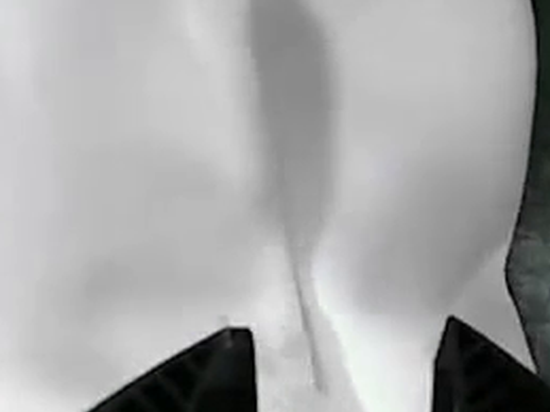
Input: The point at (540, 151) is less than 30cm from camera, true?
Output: Yes
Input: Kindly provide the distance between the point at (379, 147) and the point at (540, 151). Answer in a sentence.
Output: As the crow flies, the point at (379, 147) to the point at (540, 151) is 3.0cm.
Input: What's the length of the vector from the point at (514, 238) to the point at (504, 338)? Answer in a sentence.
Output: Taking depth into account, the point at (514, 238) and the point at (504, 338) are 1.6cm apart.
